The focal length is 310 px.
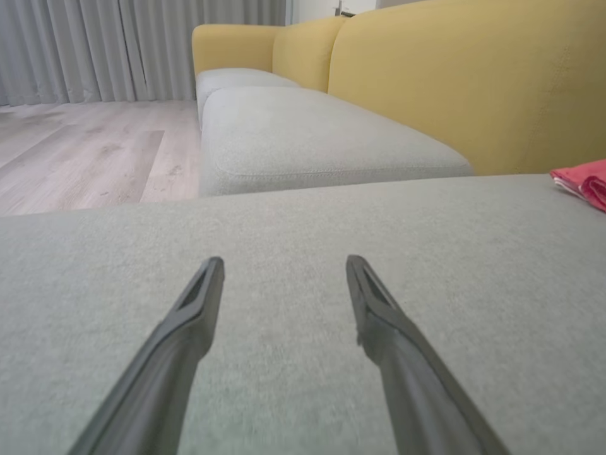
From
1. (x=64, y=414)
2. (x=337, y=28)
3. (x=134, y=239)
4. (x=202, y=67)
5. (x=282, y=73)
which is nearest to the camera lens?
(x=64, y=414)

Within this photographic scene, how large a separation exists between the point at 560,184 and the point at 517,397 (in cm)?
36.5

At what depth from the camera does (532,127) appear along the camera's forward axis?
24.26 inches

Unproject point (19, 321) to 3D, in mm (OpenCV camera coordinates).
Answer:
(-164, 54, 161)

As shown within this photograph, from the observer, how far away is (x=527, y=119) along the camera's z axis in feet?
2.027

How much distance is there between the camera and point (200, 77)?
2089 mm

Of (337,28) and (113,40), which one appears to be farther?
(113,40)

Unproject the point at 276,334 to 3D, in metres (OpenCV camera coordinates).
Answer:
(-0.015, 0.058, 0.165)

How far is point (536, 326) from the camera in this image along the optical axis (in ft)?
0.600

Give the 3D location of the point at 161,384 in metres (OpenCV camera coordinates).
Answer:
(-0.029, 0.032, 0.059)

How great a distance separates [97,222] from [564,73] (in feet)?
2.518

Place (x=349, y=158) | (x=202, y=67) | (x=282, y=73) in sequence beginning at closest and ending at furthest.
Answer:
(x=349, y=158) < (x=282, y=73) < (x=202, y=67)

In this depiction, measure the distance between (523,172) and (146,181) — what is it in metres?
1.284

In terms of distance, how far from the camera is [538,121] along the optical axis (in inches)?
23.96

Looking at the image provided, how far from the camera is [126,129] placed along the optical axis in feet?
6.540

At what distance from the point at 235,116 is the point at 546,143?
0.679 m

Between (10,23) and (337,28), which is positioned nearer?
(337,28)

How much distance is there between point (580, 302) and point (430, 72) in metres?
0.800

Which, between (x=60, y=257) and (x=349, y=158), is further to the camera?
(x=349, y=158)

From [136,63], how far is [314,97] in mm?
2621

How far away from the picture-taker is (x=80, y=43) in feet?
8.624

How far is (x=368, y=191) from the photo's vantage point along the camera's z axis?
367 mm

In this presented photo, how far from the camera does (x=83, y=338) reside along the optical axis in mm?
154
